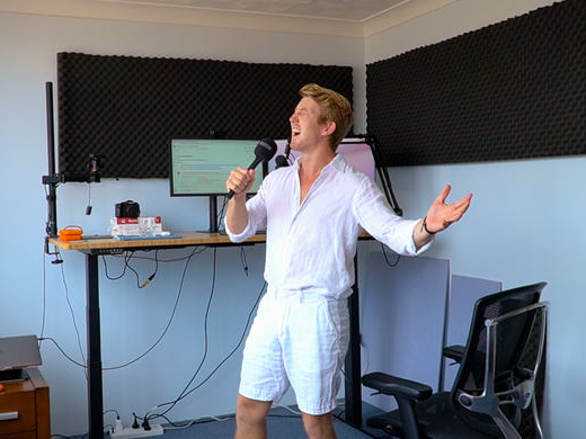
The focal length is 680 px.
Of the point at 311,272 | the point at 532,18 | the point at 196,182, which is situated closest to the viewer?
the point at 311,272

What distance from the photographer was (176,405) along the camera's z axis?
164 inches

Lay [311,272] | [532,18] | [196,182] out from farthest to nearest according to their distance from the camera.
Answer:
[196,182]
[532,18]
[311,272]

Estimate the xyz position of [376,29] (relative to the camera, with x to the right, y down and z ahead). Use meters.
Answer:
(0.54, -1.23, 4.41)

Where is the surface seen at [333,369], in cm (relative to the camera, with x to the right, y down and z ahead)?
(15, 55, 250)

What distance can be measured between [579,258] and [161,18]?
2639 mm

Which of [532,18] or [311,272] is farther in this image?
[532,18]

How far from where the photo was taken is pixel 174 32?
13.3 feet

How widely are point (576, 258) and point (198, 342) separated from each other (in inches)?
89.9

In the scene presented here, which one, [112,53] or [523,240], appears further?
[112,53]

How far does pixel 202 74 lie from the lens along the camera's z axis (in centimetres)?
409

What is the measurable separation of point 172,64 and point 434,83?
1.52m

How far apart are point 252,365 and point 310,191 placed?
0.69 meters

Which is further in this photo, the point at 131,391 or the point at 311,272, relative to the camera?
the point at 131,391

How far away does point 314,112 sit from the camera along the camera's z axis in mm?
2655

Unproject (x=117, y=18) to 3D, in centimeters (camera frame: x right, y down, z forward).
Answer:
(-100, -115, 392)

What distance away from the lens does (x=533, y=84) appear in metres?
3.16

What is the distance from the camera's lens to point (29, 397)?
2.96 m

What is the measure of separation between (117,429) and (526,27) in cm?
305

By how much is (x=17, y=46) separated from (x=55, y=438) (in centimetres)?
218

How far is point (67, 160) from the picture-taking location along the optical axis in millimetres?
3816

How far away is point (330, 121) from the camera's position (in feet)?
8.75

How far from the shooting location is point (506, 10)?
3352 millimetres
